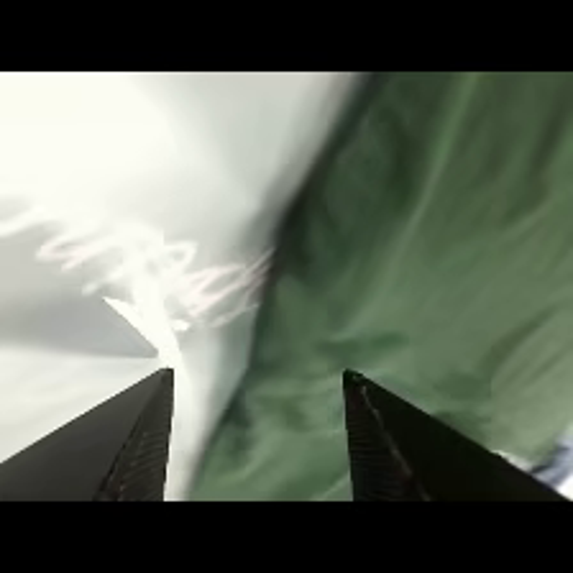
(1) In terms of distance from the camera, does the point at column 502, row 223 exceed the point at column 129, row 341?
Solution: Yes.
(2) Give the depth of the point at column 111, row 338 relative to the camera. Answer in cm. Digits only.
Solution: 17.5
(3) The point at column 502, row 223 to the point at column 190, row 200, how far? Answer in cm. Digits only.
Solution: 15.3
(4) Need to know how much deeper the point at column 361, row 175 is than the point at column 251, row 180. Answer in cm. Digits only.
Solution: 2.9
